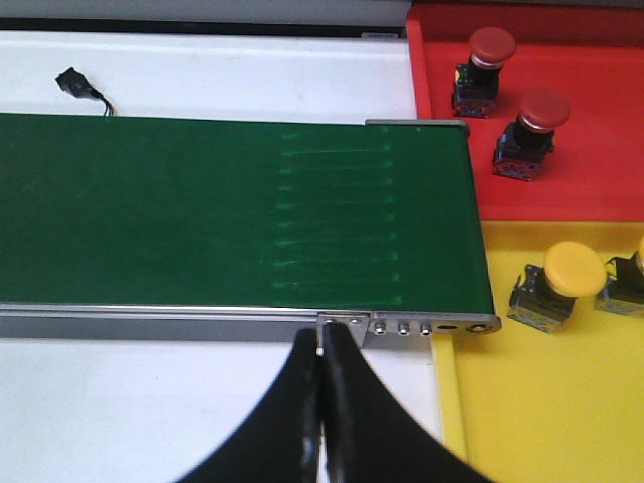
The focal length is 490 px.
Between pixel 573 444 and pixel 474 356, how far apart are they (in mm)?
80

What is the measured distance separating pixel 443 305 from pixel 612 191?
0.224m

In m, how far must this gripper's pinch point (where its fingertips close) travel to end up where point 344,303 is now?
0.187

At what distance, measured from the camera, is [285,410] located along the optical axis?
79mm

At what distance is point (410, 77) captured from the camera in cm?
49.0

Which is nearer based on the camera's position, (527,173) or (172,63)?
(527,173)

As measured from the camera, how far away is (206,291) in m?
0.307

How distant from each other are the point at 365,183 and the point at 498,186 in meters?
0.143

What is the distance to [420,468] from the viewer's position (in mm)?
62

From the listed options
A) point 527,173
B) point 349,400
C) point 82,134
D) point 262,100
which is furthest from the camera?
point 262,100

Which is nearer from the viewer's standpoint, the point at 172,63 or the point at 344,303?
the point at 344,303

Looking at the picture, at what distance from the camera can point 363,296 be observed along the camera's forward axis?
0.306 metres

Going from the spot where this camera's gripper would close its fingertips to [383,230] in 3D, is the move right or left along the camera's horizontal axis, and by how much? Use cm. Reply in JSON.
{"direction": "right", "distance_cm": 3.8}

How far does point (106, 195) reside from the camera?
339mm

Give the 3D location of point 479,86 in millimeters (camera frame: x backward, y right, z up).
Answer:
(-430, 134, 126)

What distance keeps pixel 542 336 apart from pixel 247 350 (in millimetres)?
215

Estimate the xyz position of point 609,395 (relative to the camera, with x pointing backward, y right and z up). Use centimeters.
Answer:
(-34.0, 19.4, -11.3)

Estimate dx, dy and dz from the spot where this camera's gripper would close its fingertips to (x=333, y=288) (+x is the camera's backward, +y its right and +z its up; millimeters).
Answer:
(-191, 4, -4)

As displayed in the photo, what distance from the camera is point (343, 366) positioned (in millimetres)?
93

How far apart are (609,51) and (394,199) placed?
0.333m

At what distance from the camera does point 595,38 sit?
49.9 centimetres

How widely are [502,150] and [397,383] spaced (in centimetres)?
20.7

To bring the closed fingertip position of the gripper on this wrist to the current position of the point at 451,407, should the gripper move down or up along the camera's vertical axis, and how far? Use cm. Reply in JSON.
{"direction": "down", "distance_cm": 8.1}

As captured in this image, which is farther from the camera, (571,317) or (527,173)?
(527,173)

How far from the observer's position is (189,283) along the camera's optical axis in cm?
30.9

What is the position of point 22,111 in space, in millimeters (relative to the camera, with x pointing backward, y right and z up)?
(-461, -281, 111)

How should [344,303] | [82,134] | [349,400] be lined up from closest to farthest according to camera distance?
[349,400] → [344,303] → [82,134]
